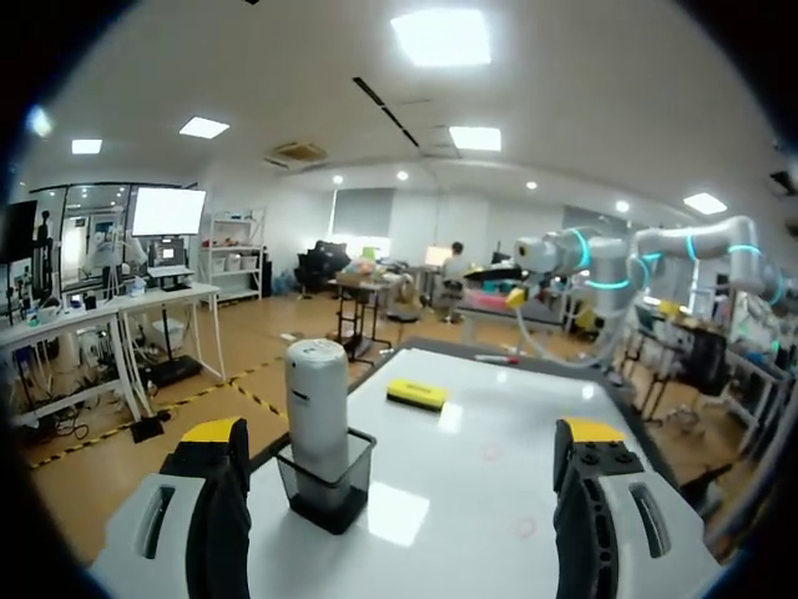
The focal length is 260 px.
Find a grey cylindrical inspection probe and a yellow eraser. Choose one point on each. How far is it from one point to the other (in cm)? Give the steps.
Grey cylindrical inspection probe: pixel (317, 406), depth ≈ 17.8 cm
Yellow eraser: pixel (415, 394), depth ≈ 46.6 cm
Difference in the image plane ≈ 12.0 cm
Depth difference = 46.6 - 17.8 = 28.8 cm
Total distance = √(difference in the image plane² + depth difference²) = √(12.0² + 28.8²) = 31.2 cm
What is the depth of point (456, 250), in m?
4.185
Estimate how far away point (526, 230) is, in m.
4.518
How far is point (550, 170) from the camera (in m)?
3.086
